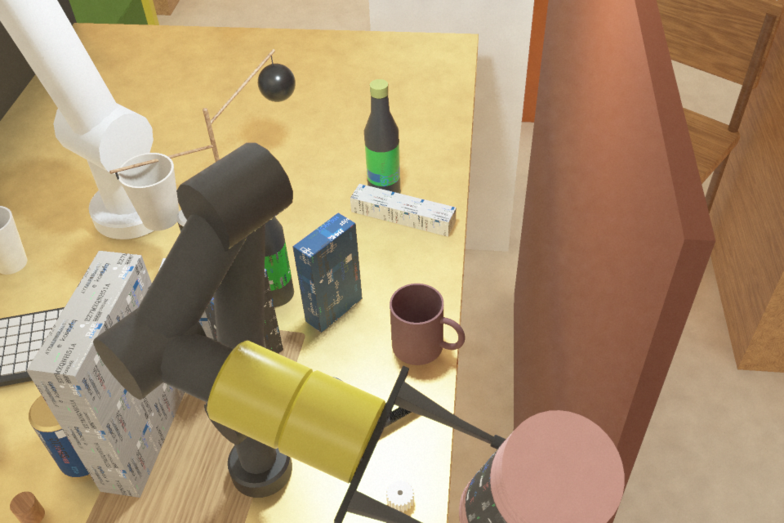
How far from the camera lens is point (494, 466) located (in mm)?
512

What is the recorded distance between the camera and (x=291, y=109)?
1.645 m

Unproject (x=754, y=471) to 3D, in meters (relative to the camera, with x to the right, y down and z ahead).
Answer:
(0.927, 0.538, 2.032)

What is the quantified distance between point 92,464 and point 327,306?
39.3 centimetres

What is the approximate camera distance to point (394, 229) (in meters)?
1.386

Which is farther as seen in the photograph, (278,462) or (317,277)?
(317,277)

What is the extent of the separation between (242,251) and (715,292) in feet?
6.956

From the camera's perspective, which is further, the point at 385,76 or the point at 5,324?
the point at 385,76

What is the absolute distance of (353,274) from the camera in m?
1.218

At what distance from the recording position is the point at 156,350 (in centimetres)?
63.0

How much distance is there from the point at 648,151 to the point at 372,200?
0.777m

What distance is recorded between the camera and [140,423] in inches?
40.31

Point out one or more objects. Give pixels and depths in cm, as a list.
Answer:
- ball (276,82): 135.0 cm

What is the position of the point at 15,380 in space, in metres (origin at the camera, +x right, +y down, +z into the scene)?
(-0.556, 0.176, 1.173)

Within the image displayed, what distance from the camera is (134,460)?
1.016 metres

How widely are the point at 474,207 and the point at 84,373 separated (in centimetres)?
174.3

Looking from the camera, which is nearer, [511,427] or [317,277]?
[317,277]

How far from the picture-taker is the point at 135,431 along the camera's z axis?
1.010 metres
